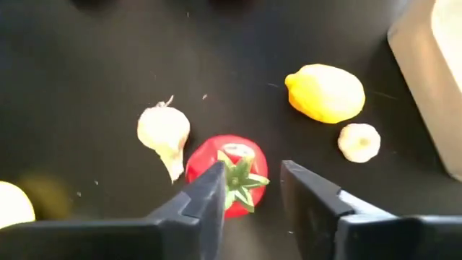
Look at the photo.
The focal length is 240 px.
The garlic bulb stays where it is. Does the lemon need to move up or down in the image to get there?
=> down
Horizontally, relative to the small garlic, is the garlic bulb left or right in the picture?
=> left
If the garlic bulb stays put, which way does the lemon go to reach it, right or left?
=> left
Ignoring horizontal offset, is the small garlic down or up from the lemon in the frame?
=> down
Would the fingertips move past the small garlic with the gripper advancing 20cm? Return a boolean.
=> true
